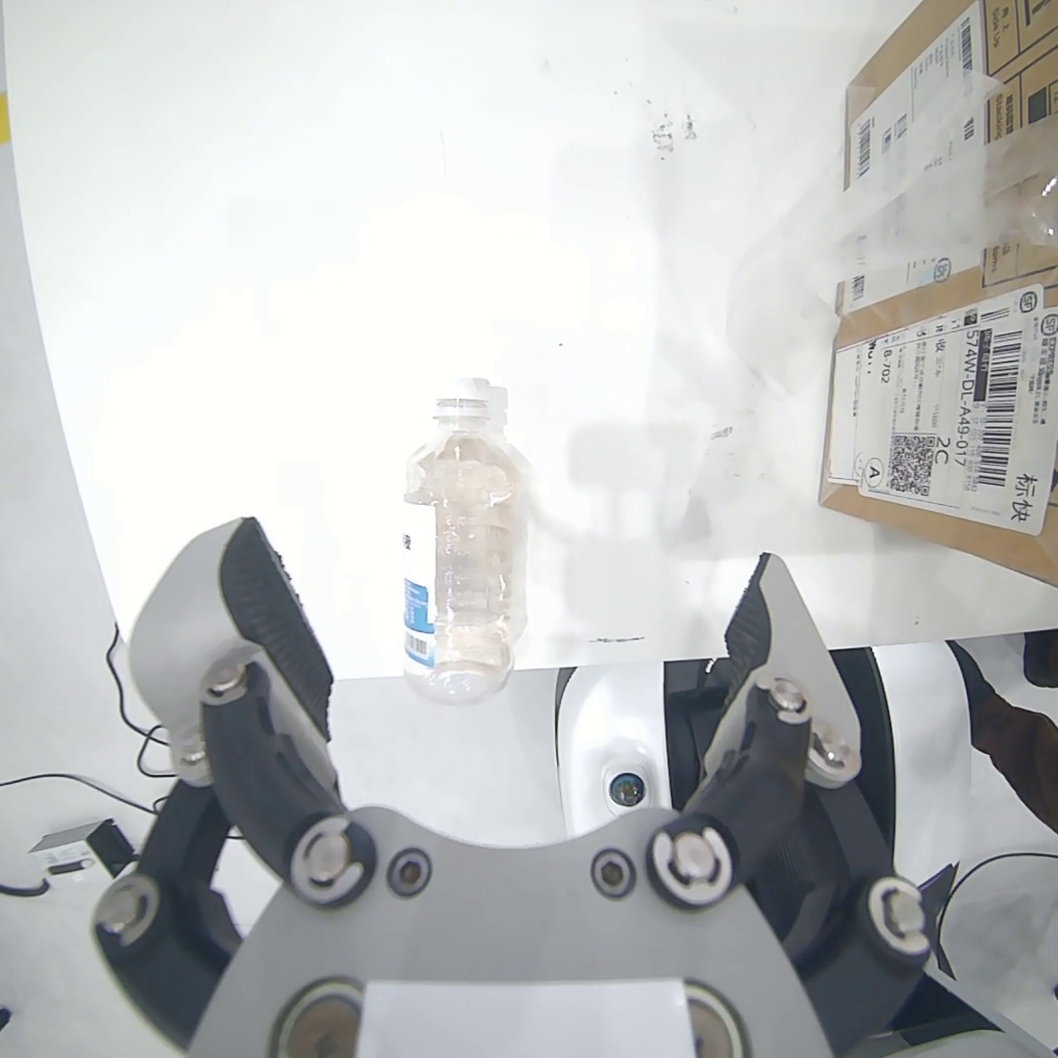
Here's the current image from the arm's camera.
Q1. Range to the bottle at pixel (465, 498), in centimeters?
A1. around 27.3 centimeters

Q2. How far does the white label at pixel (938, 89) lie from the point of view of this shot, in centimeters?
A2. around 16.3 centimeters

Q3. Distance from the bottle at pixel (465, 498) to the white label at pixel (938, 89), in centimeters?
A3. around 26.9 centimeters

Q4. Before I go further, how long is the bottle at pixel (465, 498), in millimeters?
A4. around 189 millimeters

